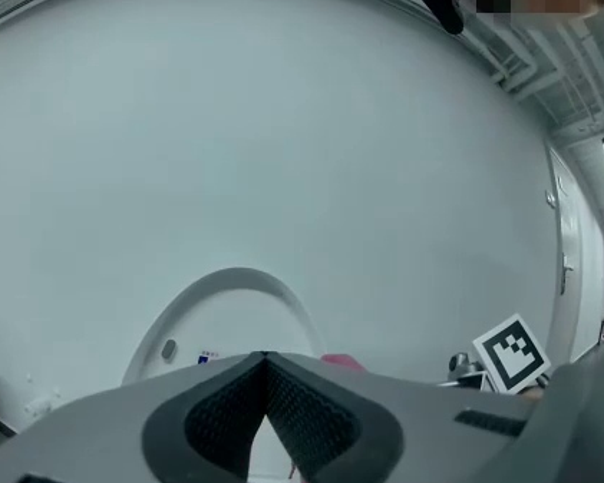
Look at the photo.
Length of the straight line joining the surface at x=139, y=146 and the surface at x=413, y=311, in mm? Approximately 1025 millimeters.
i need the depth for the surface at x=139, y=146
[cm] The surface at x=139, y=146 sits about 51.0 centimeters away.
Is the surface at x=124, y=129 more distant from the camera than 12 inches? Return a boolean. True
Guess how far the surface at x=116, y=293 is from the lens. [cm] 44.7 centimeters.
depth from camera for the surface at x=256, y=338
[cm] Estimated at 40.4 centimeters.
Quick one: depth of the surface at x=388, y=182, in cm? Estimated at 71.2 centimeters.
